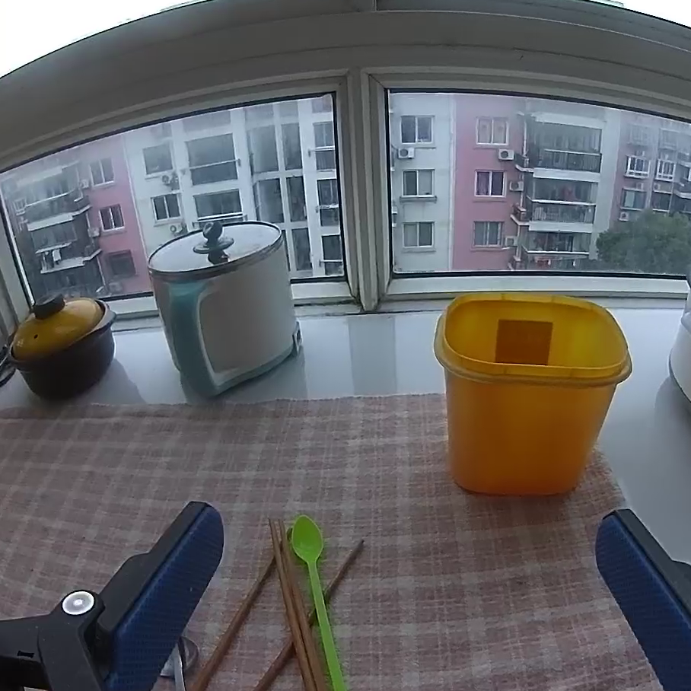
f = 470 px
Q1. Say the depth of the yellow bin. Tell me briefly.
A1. The camera is 30.3 cm from the yellow bin.

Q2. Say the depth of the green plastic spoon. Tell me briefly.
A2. The camera is 35.0 cm from the green plastic spoon.

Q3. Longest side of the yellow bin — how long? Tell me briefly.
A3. Estimated 17.2 cm.

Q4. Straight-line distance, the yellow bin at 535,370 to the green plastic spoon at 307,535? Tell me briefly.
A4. I get 21.5 cm.

